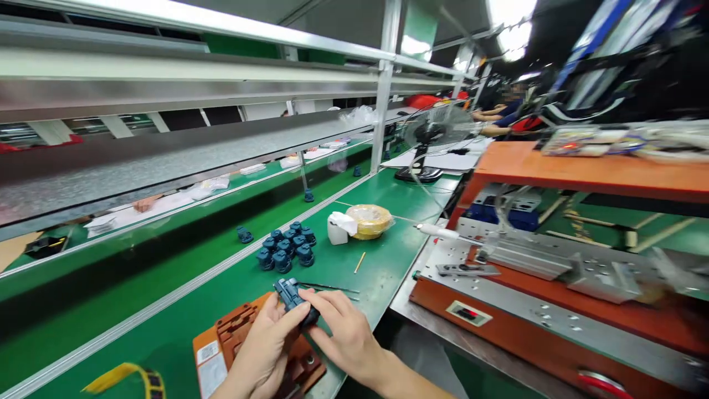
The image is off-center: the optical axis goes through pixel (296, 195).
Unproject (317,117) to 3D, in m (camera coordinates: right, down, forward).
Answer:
(0.111, -0.548, 0.926)

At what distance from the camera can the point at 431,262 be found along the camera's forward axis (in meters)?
0.367

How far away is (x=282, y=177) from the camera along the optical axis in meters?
1.376

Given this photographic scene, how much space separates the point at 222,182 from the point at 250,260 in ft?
3.199

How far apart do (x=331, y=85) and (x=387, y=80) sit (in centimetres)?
71.6

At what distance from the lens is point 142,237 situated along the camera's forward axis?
3.347 feet

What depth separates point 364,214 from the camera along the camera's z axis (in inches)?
22.08

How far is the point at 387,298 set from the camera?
1.343 ft

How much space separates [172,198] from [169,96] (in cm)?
88.0

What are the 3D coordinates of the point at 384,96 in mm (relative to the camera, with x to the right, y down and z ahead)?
(413, -615, 820)

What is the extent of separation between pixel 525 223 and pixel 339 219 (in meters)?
1.542

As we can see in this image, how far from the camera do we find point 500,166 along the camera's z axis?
250 mm

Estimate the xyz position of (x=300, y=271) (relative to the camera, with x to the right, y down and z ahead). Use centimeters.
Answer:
(1.3, 28.8, 50.1)

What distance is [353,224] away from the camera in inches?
19.74

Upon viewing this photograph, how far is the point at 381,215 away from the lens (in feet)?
1.798

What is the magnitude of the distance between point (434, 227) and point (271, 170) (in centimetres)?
135.2

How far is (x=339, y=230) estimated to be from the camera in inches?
21.87
